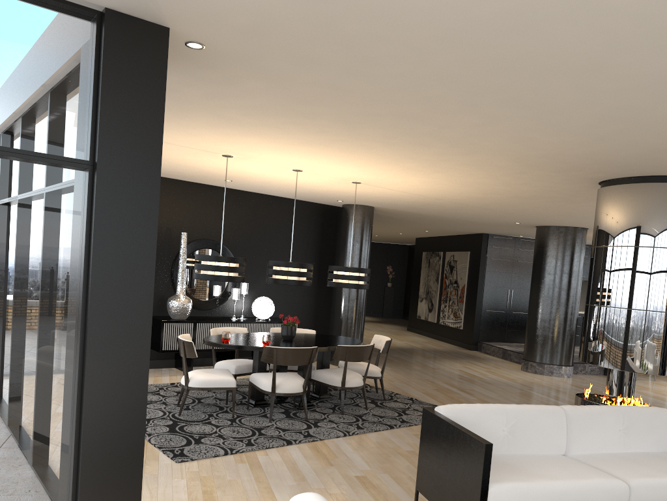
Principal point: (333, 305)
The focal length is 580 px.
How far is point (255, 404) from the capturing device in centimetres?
649

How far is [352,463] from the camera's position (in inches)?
193

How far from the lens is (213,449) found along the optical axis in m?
4.92

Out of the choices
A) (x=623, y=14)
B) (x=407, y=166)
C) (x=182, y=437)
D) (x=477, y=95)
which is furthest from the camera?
(x=407, y=166)

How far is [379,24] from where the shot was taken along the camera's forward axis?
2558 mm

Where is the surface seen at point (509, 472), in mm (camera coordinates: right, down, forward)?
(1053, 1000, 3449)

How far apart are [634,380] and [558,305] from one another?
4.96 m

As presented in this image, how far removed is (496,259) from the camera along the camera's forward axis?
13342 millimetres

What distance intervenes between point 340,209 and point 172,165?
148 inches

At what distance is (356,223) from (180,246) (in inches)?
119

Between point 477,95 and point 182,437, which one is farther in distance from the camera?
point 182,437

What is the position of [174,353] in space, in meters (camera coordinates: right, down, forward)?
(-2.35, 0.70, 8.47)

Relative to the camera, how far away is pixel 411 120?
410 cm

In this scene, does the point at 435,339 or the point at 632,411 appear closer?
the point at 632,411

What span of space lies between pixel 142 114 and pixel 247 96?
1.23 meters

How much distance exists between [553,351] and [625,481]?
24.1 feet

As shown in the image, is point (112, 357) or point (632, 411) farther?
point (632, 411)

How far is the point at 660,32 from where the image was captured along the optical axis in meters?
2.42

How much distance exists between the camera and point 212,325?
815 cm

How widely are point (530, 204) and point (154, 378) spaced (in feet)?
18.5

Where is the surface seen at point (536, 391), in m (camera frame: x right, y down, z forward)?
(3.14, 1.33, 8.91)

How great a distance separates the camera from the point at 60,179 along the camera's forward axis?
267 cm

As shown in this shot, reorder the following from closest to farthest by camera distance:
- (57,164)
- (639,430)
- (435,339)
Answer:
(57,164) < (639,430) < (435,339)
